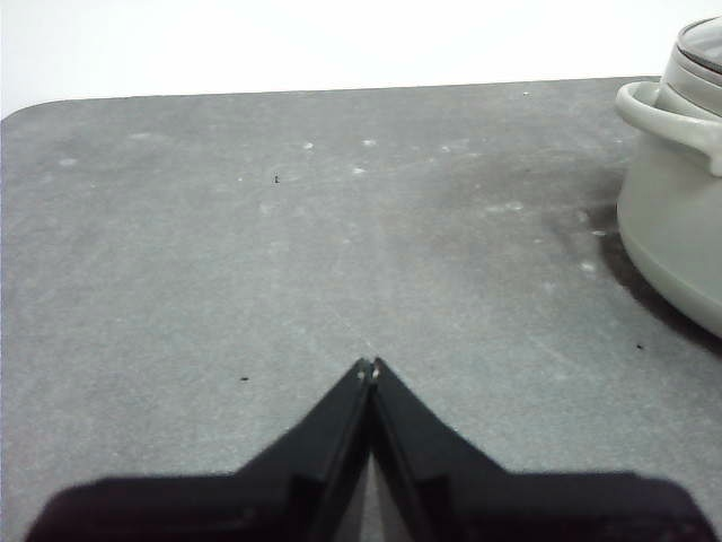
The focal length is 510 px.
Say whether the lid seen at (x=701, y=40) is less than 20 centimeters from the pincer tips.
no

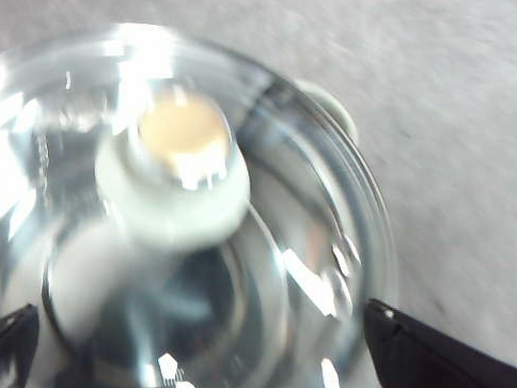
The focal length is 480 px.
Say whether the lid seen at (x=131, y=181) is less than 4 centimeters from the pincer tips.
no

